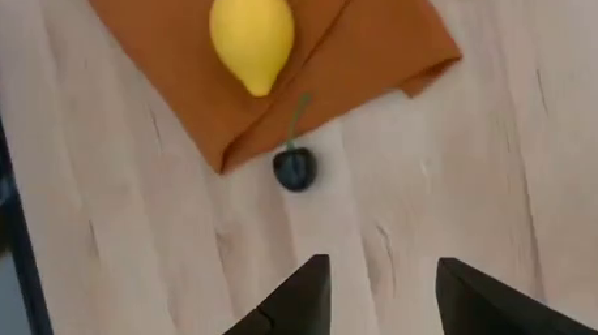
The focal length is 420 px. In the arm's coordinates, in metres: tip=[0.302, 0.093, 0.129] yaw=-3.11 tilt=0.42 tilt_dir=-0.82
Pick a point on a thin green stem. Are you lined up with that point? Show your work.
Thin green stem: pixel (306, 95)
Where the gripper would land: (424, 223)
Gap right in the image: about -0.066 m
Gap up in the image: about 0.072 m
Image right, in the arm's axes = (cos(yaw), sin(yaw)) = (cos(-3.11), sin(-3.11)) = (-1.000, -0.032)
Image up, in the arm's axes = (-sin(yaw), cos(yaw)) = (0.032, -1.000)
Move = gap right * image right + gap up * image up = -0.066 * (-1.000, -0.032) + 0.072 * (0.032, -1.000) = (0.068, -0.070) m
Target = tip + move = (0.302, 0.093) + (0.068, -0.070) = (0.370, 0.023) m
Distance to move = sqrt(0.068^2 + (-0.070)^2) = 0.098 m
Lined up (within 0.02 m)? 0.098 >= 0.02, so no
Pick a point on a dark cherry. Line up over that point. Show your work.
Dark cherry: pixel (294, 160)
Where the gripper would land: (424, 223)
Gap right in the image: about -0.070 m
Gap up in the image: about 0.034 m
Image right, in the arm's axes = (cos(yaw), sin(yaw)) = (cos(-3.11), sin(-3.11)) = (-1.000, -0.032)
Image up, in the arm's axes = (-sin(yaw), cos(yaw)) = (0.032, -1.000)
Move = gap right * image right + gap up * image up = -0.070 * (-1.000, -0.032) + 0.034 * (0.032, -1.000) = (0.071, -0.032) m
Target = tip + move = (0.302, 0.093) + (0.071, -0.032) = (0.373, 0.061) m
Distance to move = sqrt(0.071^2 + (-0.032)^2) = 0.078 m
Lined up already (within 0.02 m)? 0.078 >= 0.02, so no
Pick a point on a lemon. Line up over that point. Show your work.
Lemon: pixel (251, 14)
Where the gripper would land: (424, 223)
Gap right in the image: about -0.083 m
Gap up in the image: about 0.108 m
Image right, in the arm's axes = (cos(yaw), sin(yaw)) = (cos(-3.11), sin(-3.11)) = (-1.000, -0.032)
Image up, in the arm's axes = (-sin(yaw), cos(yaw)) = (0.032, -1.000)
Move = gap right * image right + gap up * image up = -0.083 * (-1.000, -0.032) + 0.108 * (0.032, -1.000) = (0.086, -0.105) m
Target = tip + move = (0.302, 0.093) + (0.086, -0.105) = (0.388, -0.012) m
Distance to move = sqrt(0.086^2 + (-0.105)^2) = 0.136 m
Lined up already (within 0.02 m)? 0.136 >= 0.02, so no
